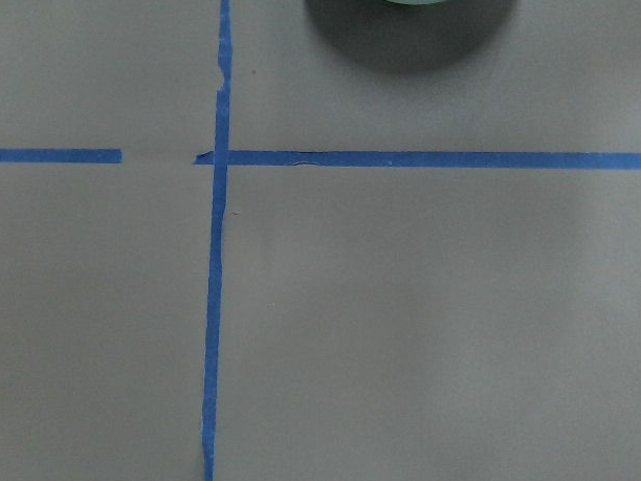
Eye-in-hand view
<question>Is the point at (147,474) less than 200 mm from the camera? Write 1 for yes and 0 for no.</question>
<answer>0</answer>
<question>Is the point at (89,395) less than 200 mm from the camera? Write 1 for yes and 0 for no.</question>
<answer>0</answer>
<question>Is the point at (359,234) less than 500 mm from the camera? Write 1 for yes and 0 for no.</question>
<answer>1</answer>
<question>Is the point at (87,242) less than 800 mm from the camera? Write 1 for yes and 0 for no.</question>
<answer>1</answer>
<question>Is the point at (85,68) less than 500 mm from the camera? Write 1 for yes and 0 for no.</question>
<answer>1</answer>
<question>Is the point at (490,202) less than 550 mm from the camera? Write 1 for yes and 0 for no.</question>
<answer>1</answer>
